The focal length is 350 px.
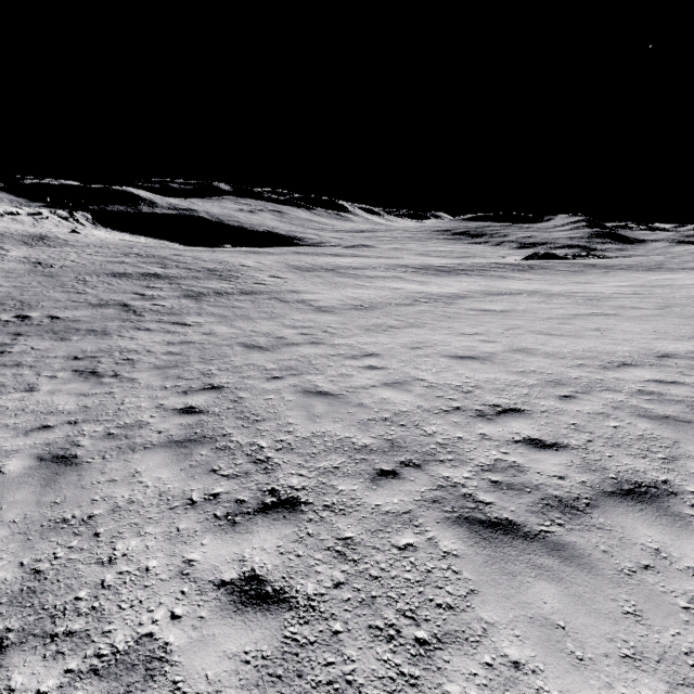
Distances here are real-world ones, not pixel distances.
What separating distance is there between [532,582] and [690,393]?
594cm

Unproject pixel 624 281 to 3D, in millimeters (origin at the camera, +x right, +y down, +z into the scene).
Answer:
(23803, -5636, 29812)

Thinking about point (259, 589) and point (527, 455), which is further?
point (527, 455)

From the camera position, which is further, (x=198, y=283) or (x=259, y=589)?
(x=198, y=283)

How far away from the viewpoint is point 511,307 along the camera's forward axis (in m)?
16.4

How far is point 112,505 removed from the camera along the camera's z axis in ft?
13.4

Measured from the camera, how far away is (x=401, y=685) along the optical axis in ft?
7.52

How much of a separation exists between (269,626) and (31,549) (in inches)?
108

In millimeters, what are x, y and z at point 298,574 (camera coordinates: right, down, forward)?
(-435, 2046, 3125)

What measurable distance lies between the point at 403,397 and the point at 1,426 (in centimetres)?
709

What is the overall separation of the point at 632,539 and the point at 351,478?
2.88 meters

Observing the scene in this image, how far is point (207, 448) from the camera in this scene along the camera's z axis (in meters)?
5.20

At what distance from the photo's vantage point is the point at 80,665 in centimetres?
250

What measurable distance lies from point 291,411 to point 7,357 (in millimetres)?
8711

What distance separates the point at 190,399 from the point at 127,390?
1.66 m

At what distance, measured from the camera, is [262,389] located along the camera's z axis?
724 centimetres

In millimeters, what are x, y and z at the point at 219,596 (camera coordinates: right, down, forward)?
(-1084, 2127, 2953)

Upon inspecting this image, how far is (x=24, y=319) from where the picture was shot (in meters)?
12.6

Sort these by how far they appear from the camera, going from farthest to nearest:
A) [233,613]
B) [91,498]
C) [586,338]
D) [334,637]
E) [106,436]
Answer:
1. [586,338]
2. [106,436]
3. [91,498]
4. [233,613]
5. [334,637]

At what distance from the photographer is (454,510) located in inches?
149

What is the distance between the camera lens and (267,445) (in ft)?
17.1

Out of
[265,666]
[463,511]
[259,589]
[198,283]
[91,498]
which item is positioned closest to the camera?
[265,666]
